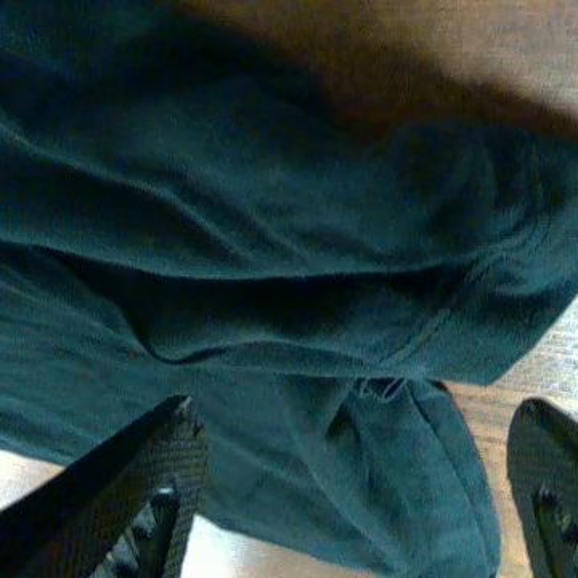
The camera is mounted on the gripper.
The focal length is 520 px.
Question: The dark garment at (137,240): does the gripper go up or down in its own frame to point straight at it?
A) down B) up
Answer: B) up

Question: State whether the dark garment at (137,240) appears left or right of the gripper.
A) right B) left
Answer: B) left

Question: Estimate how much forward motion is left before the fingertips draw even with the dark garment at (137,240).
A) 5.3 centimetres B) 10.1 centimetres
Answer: A) 5.3 centimetres

